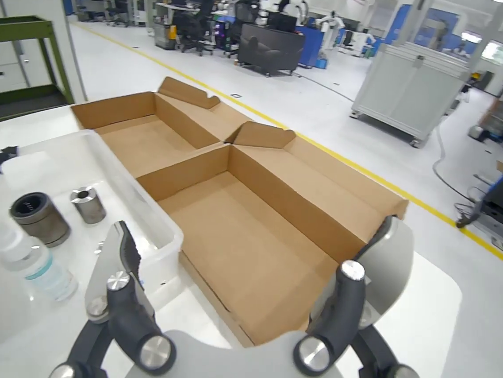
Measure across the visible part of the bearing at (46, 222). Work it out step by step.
Actual size ≈ 8.6 cm
Edge pixels: (20, 196), (64, 241)
Size in the image = √((64 - 20)² + (241 - 196)²) = 63 px
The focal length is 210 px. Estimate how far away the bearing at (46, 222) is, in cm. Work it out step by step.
Distance from the camera = focal length × actual size / size in the image = 210 × 8.6 / 63 = 28.7 cm
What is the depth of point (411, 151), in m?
2.295
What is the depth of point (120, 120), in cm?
57.2
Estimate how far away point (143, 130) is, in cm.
56.5
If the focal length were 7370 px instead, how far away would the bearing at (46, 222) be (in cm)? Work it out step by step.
Distance from the camera = focal length × actual size / size in the image = 7370 × 8.6 / 63 = 1006.1 cm
